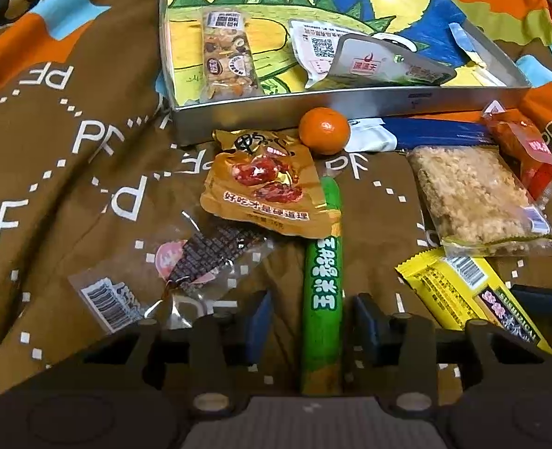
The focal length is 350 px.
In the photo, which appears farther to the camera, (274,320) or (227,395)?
(274,320)

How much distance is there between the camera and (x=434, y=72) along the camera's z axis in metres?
0.222

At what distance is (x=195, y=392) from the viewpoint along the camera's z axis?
64 millimetres

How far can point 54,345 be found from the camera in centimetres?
11.9

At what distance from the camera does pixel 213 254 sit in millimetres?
160

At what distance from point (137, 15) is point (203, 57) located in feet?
0.302

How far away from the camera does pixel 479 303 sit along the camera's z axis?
0.157 meters

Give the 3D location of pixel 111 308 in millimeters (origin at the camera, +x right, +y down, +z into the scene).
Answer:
(-72, 36, 134)

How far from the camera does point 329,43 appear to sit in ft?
0.909

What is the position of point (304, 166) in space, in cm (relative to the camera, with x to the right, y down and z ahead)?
(1.6, -3.5, 20.3)

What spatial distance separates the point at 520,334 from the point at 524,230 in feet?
0.199

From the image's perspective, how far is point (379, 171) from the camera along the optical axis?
21.5 cm

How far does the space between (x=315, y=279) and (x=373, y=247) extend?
4.0 cm

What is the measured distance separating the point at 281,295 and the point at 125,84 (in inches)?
6.63

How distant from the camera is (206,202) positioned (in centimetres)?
15.3

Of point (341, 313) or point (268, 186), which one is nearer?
point (341, 313)

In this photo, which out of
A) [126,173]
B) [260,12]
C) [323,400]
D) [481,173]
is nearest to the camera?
[323,400]
